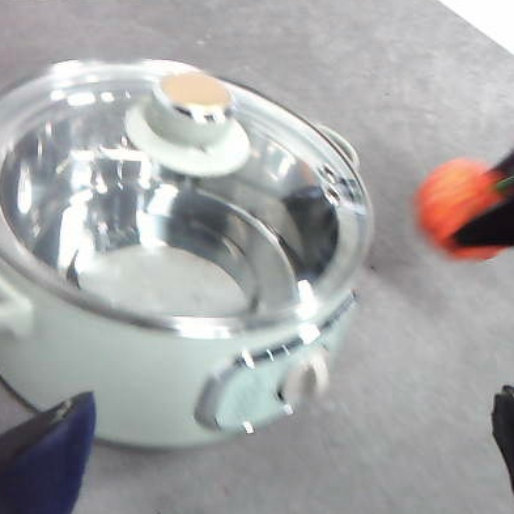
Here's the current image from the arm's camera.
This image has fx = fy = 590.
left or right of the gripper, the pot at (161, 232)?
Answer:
left
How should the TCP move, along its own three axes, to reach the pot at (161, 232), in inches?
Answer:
left: 4.4 inches, then down: 2.1 inches, then forward: 13.9 inches
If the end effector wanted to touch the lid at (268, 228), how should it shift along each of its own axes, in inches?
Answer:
left: 0.9 inches, then down: 1.9 inches, then forward: 13.4 inches
